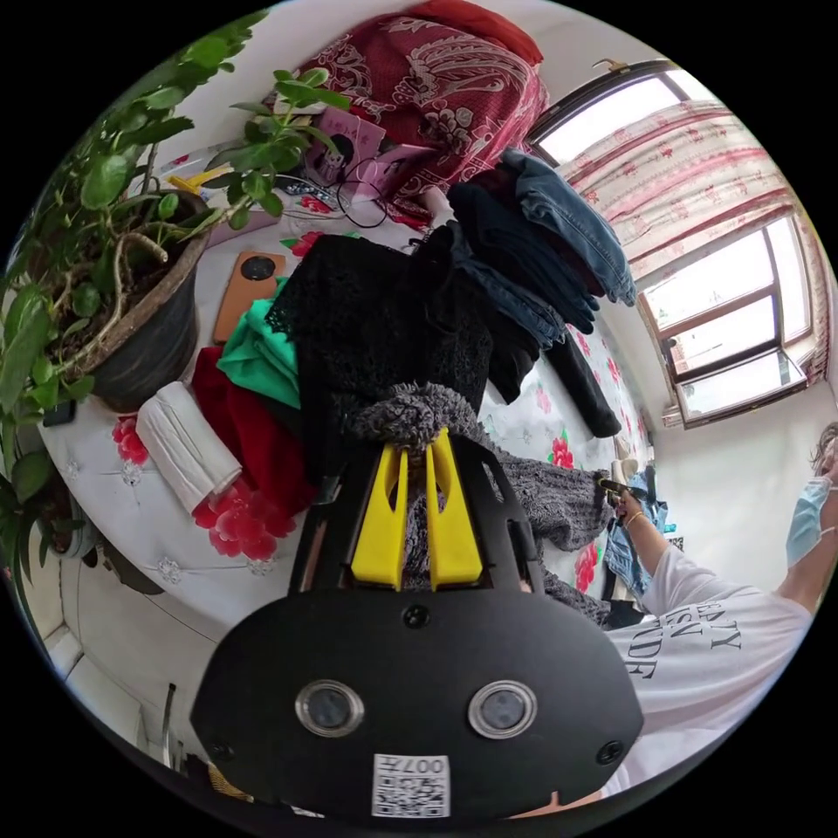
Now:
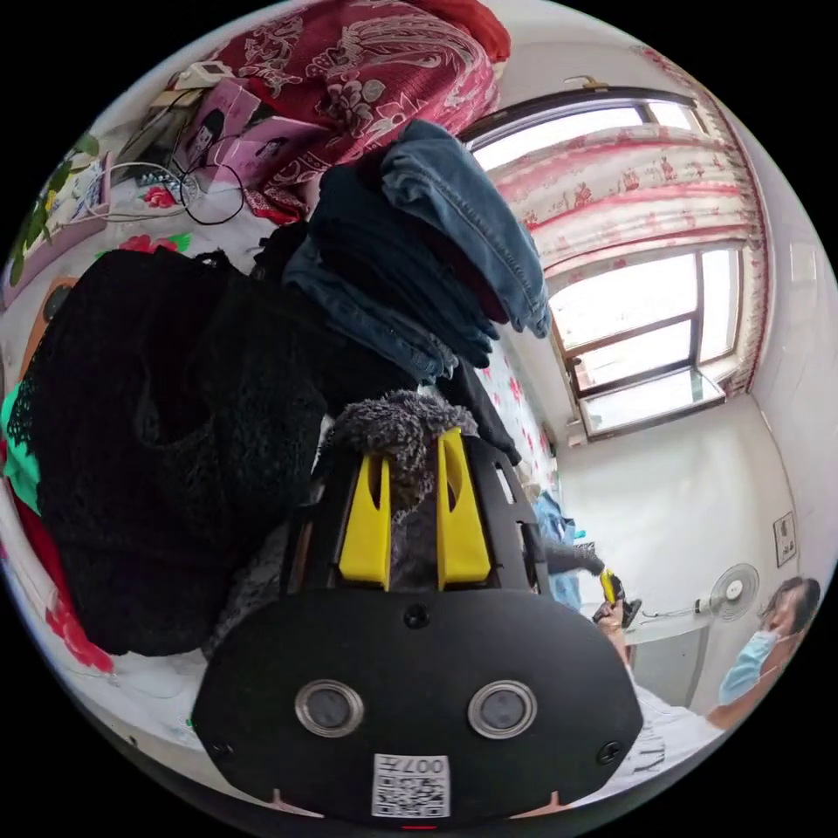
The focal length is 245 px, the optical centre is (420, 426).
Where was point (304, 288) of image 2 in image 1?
[469, 272]
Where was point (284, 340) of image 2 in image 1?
[470, 301]
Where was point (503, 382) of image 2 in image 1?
[602, 362]
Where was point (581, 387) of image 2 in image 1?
[678, 370]
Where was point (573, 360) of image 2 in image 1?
[668, 342]
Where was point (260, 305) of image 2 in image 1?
[455, 278]
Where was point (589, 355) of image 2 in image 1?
[683, 336]
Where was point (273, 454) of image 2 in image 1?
[471, 367]
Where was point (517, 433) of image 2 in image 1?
[617, 411]
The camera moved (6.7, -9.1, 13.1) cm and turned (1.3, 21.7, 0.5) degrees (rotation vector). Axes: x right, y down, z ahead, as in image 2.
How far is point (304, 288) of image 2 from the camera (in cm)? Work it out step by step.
Match in image 1: (469, 272)
Lens distortion: too large to triangulate
Estimated depth ≈ 22.3 cm
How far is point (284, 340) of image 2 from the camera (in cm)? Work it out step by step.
Match in image 1: (470, 301)
Lens distortion: too large to triangulate
Estimated depth ≈ 18.8 cm
